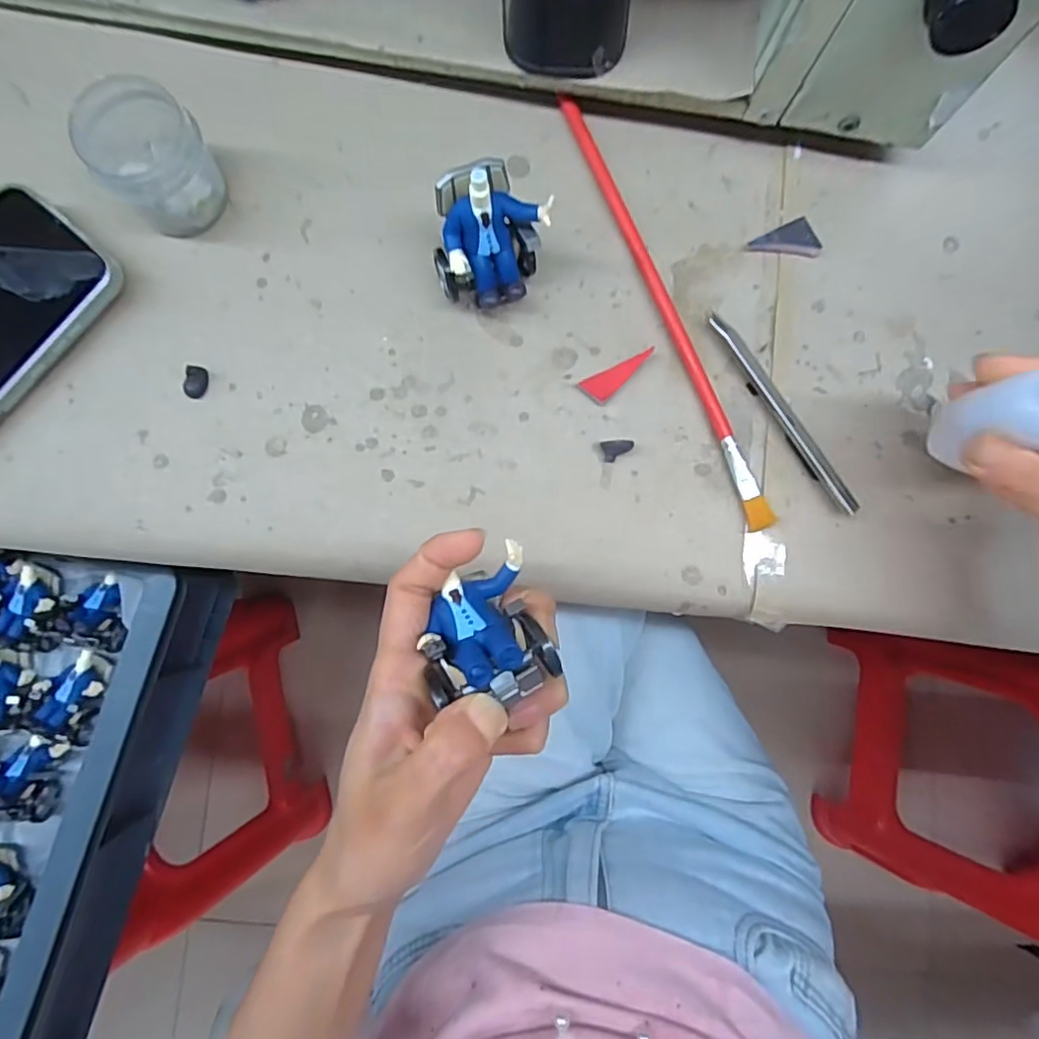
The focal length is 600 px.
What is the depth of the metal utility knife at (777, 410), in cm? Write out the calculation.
Edge pixels: (710, 313), (852, 515)
Actual size parallel to the image plane ≈ 12.8 cm
Apparent size = sqrt((852 - 710)^2 + (515 - 313)^2) = 247 px
Distance from the camera = focal length * actual size / apparent size = 600 * 12.8 / 247 = 31.1 cm
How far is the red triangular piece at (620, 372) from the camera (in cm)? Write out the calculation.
Edge pixels: (577, 387), (654, 350)
Actual size parallel to the image plane ≈ 4.4 cm
Apparent size = sqrt((654 - 577)^2 + (387 - 350)^2) = 85 px
Distance from the camera = focal length * actual size / apparent size = 600 * 4.4 / 85 = 31.1 cm
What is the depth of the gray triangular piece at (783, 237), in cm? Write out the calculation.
Edge pixels: (748, 242), (822, 249)
Actual size parallel to the image plane ≈ 4.0 cm
Apparent size = sqrt((822 - 748)^2 + (249 - 242)^2) = 74 px
Distance from the camera = focal length * actual size / apparent size = 600 * 4.0 / 74 = 32.4 cm
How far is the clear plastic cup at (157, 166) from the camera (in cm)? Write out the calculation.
Edge pixels: (83, 89), (218, 218)
Actual size parallel to the image plane ≈ 9.2 cm
Apparent size = sqrt((218 - 83)^2 + (218 - 89)^2) = 187 px
Distance from the camera = focal length * actual size / apparent size = 600 * 9.2 / 187 = 29.5 cm
